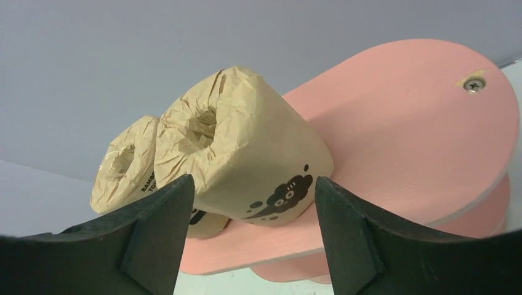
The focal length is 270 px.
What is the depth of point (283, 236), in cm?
24.5
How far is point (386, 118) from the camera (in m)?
0.23
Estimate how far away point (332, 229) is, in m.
0.12
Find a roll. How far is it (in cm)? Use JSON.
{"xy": [236, 139], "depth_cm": 16.2}
